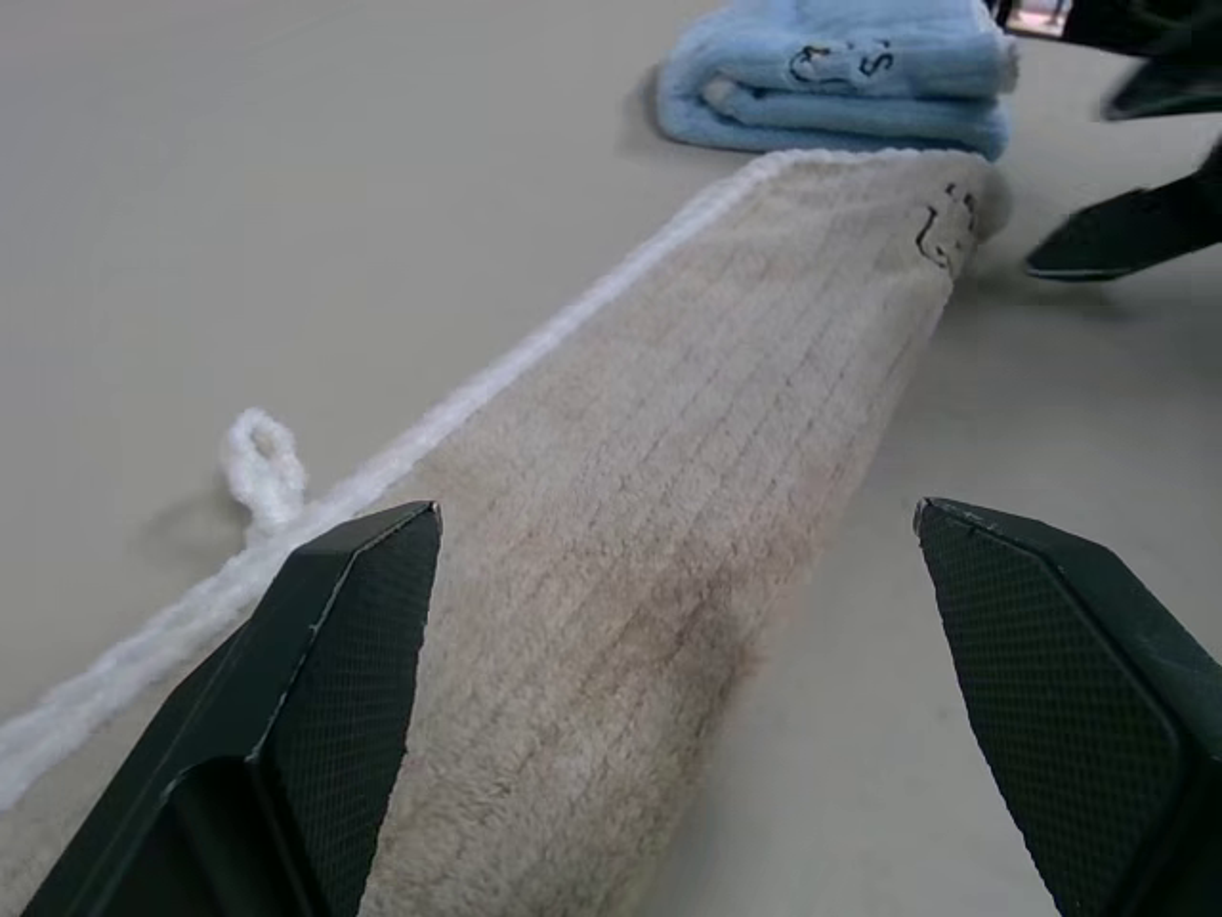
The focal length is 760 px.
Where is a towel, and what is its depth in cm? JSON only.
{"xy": [770, 75], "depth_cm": 33.4}
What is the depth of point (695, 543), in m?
0.16
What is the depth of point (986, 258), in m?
0.27
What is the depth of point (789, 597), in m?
0.15
